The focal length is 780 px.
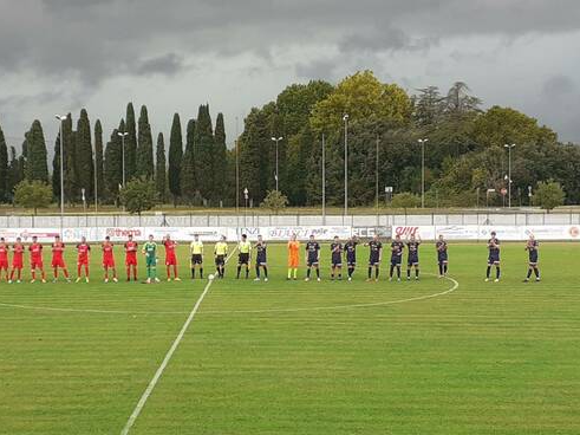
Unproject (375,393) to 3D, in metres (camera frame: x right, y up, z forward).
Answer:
(1.31, -2.70, 12.09)

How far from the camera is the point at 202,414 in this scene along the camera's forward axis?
10837 millimetres

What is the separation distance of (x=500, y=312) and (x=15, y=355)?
40.9 feet

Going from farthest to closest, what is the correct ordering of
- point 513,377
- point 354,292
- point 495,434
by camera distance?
point 354,292
point 513,377
point 495,434

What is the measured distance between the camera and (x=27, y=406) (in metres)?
11.3

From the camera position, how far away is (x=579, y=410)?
11255 mm

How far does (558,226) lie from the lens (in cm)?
5787

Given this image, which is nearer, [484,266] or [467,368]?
[467,368]

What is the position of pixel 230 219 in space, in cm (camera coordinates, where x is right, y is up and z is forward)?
(-496, -15, 6540)

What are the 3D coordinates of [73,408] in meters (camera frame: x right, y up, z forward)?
(-3.11, -2.74, 11.09)

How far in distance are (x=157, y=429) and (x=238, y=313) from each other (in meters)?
10.5

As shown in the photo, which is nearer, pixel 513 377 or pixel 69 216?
pixel 513 377

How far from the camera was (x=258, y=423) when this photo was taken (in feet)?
34.1

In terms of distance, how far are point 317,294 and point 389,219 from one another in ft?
131

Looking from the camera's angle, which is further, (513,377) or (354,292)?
(354,292)

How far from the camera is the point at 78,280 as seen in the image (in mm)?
29708

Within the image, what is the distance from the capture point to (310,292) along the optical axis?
25.8 m

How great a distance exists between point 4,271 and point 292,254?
13.4 meters

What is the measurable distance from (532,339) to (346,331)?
3.97 metres

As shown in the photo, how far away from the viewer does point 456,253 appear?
45.7m

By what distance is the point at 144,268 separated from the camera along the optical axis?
35256 mm

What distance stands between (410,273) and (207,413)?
73.1ft

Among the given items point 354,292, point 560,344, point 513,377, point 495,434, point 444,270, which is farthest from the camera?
point 444,270
